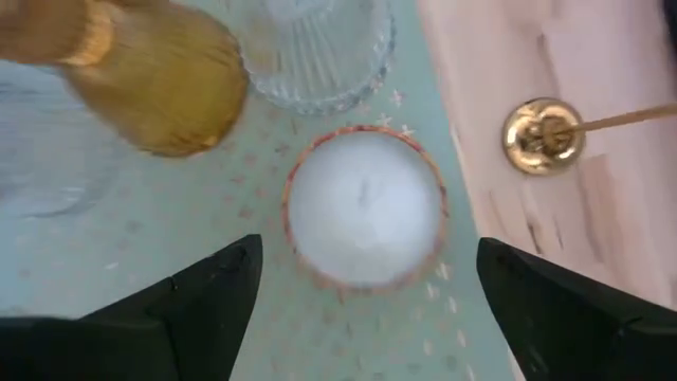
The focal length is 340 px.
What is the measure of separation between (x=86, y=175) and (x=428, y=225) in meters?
0.157

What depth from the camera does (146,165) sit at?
0.161 meters

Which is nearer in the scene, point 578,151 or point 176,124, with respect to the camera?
point 176,124

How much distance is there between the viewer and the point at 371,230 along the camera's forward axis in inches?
4.78

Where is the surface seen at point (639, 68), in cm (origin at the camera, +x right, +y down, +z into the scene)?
(25.6, -10.6, 28.9)

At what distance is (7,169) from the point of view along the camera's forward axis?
6.43 inches

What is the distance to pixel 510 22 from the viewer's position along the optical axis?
0.971 ft

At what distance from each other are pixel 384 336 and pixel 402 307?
15mm

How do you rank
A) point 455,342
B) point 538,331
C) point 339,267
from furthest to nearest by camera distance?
point 455,342 → point 339,267 → point 538,331

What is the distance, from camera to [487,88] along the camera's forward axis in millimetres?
298

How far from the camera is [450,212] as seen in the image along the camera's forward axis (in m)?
0.151

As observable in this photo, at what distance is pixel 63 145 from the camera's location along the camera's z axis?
0.159 m

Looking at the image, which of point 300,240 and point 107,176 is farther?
point 107,176

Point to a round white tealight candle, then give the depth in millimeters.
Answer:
(364, 207), 122 millimeters

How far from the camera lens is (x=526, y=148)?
0.291m

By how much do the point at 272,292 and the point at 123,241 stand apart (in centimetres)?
7.6

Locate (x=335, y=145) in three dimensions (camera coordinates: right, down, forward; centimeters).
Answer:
(-0.1, -1.7, 12.3)

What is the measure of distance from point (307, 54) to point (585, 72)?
0.902 ft
